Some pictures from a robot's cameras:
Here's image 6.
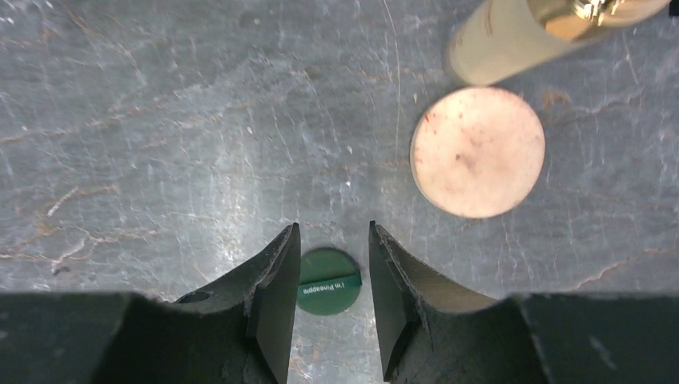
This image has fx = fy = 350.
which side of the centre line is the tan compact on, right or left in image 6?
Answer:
right
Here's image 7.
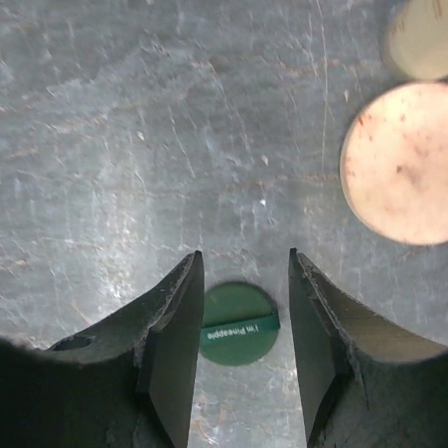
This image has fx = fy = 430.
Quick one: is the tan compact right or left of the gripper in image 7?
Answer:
right
